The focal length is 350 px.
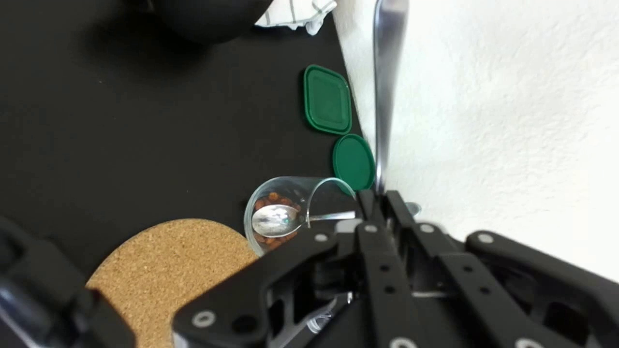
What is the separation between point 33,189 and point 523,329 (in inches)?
12.13

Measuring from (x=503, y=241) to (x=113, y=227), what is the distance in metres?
0.284

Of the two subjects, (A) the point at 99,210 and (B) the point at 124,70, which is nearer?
(A) the point at 99,210

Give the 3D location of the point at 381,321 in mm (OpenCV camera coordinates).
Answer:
(15, 31, 75)

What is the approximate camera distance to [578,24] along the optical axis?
350mm

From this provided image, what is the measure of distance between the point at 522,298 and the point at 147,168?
0.298 meters

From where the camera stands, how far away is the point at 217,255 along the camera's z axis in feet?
1.128

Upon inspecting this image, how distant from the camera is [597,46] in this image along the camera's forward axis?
0.344 meters

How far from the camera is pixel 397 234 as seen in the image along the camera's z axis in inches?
5.50

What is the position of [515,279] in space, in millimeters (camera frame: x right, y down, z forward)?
(63, 32, 110)

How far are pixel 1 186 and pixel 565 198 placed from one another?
51.2cm

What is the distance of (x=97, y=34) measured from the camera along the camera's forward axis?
0.302m

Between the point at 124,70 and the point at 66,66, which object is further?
the point at 124,70

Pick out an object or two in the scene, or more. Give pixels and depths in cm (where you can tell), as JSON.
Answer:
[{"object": "fork", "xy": [385, 87]}, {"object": "spoon", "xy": [275, 220], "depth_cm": 36.2}]

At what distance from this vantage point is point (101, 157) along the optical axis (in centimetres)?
29.1

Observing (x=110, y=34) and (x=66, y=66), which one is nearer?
(x=66, y=66)

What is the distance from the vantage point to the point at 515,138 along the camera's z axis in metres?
0.408

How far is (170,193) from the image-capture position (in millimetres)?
326
